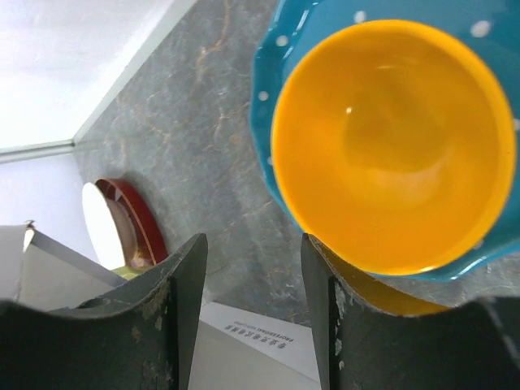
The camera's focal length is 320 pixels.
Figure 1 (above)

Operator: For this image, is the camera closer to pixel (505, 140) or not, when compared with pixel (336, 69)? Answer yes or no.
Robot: yes
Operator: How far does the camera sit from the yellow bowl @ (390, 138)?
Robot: Estimated at 16.8 cm.
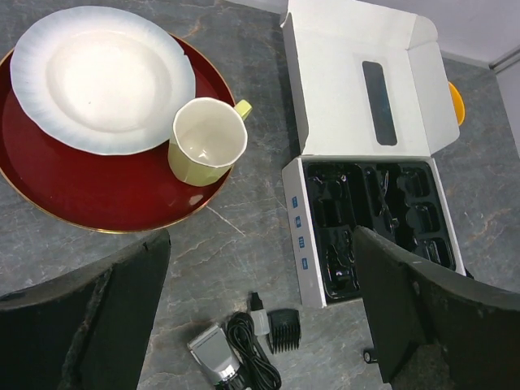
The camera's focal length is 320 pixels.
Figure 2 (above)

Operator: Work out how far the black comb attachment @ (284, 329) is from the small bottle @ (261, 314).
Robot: I'd say 4.1 cm.
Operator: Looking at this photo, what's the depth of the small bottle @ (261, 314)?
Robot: Close to 41.8 cm.
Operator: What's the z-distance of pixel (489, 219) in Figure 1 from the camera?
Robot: Depth: 11.2 cm.
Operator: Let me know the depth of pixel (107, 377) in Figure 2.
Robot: Looks like 8.9 cm.
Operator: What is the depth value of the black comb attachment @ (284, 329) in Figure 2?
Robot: It's 42.9 cm away.
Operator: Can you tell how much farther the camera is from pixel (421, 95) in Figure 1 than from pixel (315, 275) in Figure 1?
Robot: 4.2 cm farther.
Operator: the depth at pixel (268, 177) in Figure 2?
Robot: Roughly 49.3 cm.
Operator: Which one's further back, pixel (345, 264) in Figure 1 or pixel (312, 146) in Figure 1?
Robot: Looks like pixel (312, 146) in Figure 1.
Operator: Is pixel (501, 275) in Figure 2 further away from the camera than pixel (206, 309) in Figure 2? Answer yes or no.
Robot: yes
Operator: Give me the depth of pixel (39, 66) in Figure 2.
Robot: The depth is 37.4 cm.
